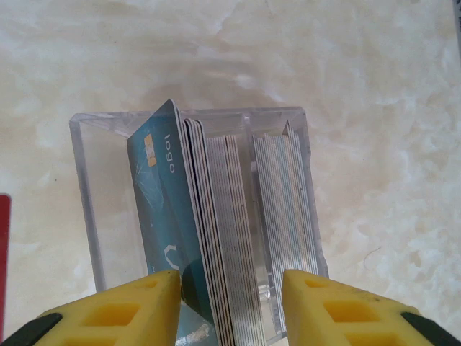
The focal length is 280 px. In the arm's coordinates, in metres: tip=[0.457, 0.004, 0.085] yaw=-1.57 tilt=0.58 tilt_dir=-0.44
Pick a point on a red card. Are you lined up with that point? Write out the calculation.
Red card: at (5, 201)
Where the gripper would land: (232, 282)
Error right in the picture ≈ -0.095 m
Error up in the picture ≈ 0.027 m
Picture right, in the arm's axes = (cos(yaw), sin(yaw)) = (cos(-1.57), sin(-1.57)) = (0.001, -1.000)
Picture up, in the arm's axes = (-sin(yaw), cos(yaw)) = (1.000, 0.001)
Move = error right · picture right + error up · picture up = -0.095 · (0.001, -1.000) + 0.027 · (1.000, 0.001) = (0.027, 0.095) m
New position = tip + move = (0.457, 0.004) + (0.027, 0.095) = (0.484, 0.099) m
Distance to move = √(0.027² + 0.095²) = 0.099 m
Lined up (within 0.02 m)? 0.099 ≥ 0.02, so no
